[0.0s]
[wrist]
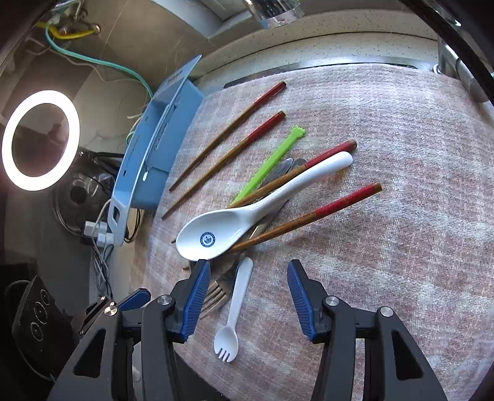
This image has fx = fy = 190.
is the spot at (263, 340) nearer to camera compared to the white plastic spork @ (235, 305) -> Yes
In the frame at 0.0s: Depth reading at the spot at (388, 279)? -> 94 millimeters
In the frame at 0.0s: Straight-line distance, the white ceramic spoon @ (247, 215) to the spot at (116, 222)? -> 293 millimeters
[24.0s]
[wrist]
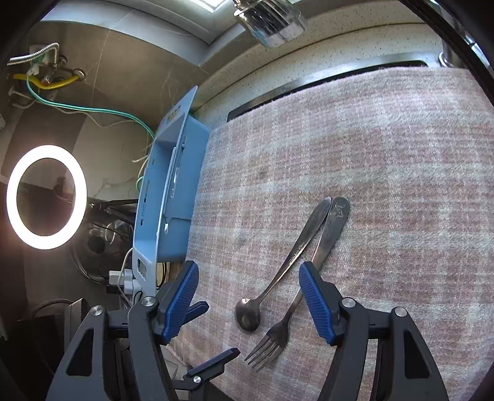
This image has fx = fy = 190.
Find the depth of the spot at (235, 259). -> 207 millimeters
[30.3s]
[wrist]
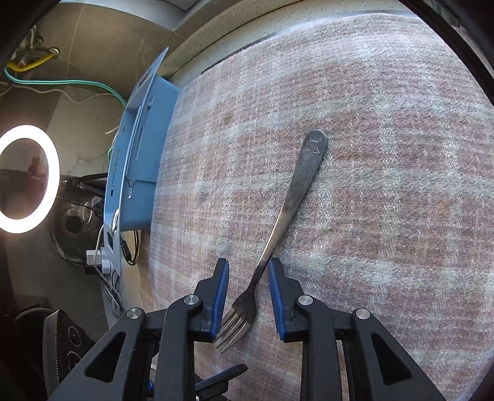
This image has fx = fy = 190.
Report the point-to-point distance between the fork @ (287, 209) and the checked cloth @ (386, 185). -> 61 millimeters
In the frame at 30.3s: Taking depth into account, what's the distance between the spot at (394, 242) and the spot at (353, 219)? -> 27 millimeters
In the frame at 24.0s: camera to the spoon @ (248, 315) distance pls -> 176 millimeters
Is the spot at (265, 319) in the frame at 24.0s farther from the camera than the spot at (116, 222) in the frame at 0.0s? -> No
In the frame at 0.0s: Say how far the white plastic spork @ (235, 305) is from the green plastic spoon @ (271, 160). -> 137 millimeters
